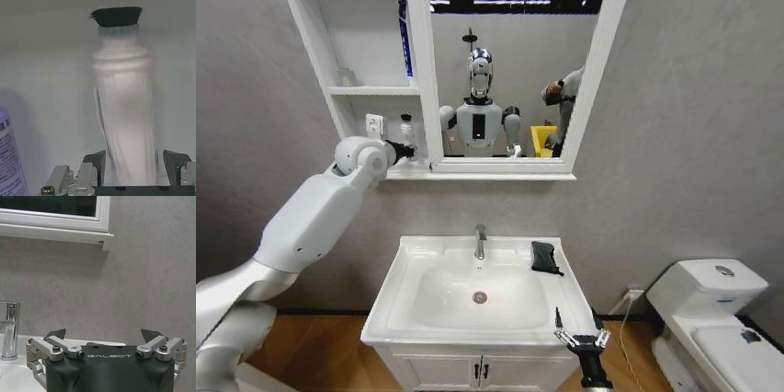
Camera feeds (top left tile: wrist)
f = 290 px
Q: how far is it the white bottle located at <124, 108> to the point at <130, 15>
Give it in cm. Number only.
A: 6
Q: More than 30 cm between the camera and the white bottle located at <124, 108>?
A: No
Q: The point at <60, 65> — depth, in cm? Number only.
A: 23
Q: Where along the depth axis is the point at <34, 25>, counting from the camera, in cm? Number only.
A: 23
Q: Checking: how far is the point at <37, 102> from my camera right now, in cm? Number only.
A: 24
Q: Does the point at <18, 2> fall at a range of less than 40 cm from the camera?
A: Yes
